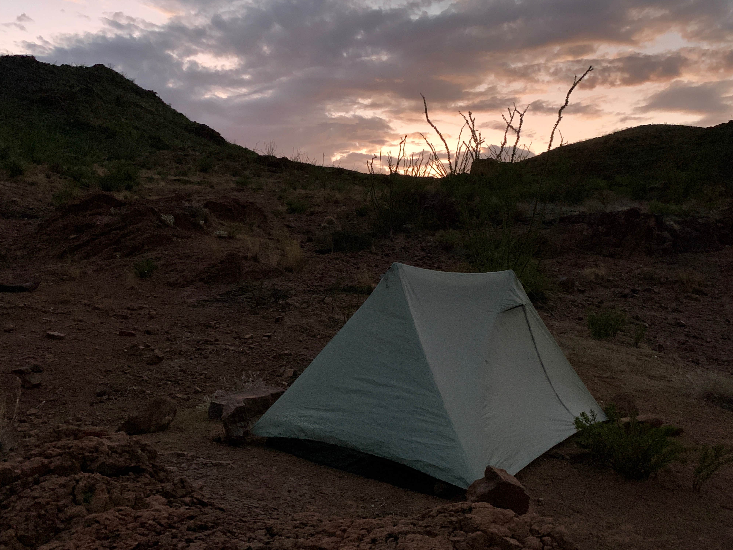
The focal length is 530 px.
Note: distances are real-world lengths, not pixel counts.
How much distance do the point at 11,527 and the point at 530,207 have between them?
16422mm

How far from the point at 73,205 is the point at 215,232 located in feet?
10.7

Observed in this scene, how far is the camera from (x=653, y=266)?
13.4m

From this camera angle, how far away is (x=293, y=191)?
21049mm

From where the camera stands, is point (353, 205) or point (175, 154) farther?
point (175, 154)

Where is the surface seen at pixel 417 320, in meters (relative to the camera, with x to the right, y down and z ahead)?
(0.42, 0.38, 4.38)

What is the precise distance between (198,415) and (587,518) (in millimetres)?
3475

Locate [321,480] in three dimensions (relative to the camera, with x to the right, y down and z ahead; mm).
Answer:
(-311, 1419, 3667)

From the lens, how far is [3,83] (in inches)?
1368

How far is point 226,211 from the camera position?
45.5 feet

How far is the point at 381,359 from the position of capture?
14.1 feet

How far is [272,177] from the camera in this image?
24769mm

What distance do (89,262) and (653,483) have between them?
9.64 metres

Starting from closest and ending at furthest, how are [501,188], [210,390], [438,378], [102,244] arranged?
[438,378] → [210,390] → [501,188] → [102,244]

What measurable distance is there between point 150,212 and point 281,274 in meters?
3.72

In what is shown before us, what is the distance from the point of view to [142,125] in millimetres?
35827

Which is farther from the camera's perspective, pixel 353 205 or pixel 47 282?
pixel 353 205

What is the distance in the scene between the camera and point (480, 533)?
238cm

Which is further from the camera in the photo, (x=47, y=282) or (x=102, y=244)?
(x=102, y=244)

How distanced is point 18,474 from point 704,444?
5.27 metres

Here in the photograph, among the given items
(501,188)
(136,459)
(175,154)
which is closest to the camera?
(136,459)

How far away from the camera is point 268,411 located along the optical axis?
4.40 m

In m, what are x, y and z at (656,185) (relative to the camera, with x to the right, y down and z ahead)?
(11.91, -3.68, 21.83)
